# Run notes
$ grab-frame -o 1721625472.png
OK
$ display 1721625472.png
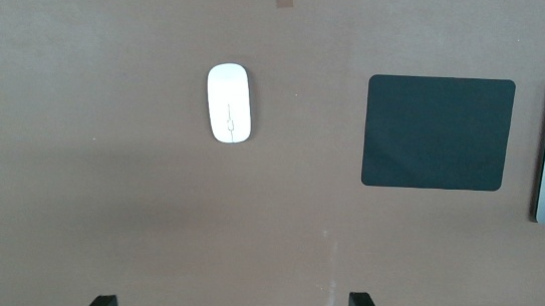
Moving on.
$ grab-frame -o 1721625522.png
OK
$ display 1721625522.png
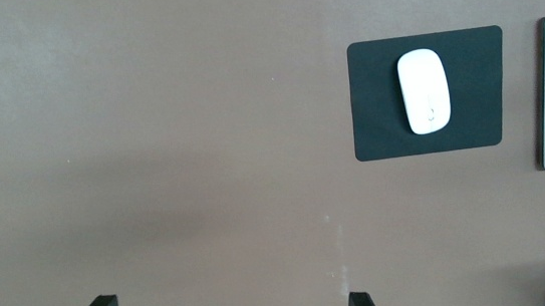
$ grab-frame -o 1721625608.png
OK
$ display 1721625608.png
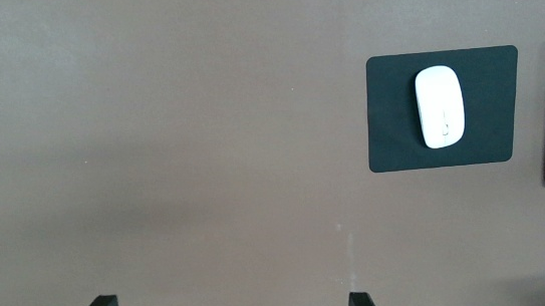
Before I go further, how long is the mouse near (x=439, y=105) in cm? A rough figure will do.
It's about 11 cm long.

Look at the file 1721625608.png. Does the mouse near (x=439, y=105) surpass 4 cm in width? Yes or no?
Yes

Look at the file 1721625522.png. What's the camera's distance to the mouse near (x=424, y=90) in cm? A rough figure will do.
Approximately 51 cm.

